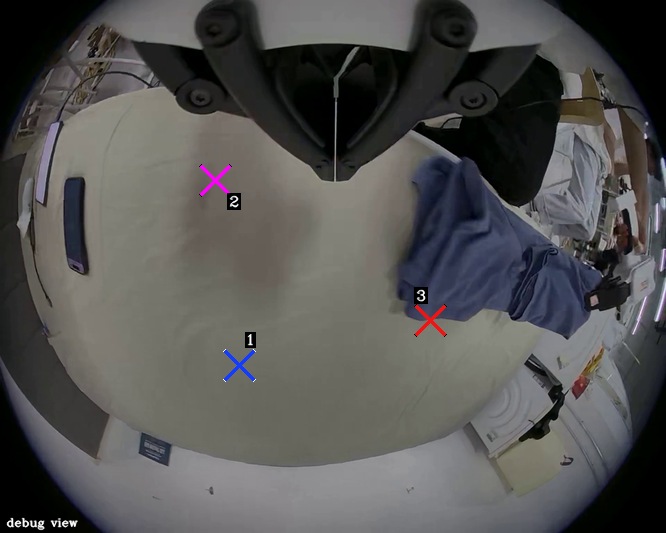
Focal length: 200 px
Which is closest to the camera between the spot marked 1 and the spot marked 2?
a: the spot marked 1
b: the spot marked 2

b

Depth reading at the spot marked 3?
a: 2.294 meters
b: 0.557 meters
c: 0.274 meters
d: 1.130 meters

c

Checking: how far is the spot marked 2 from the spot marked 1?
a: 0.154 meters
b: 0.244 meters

b

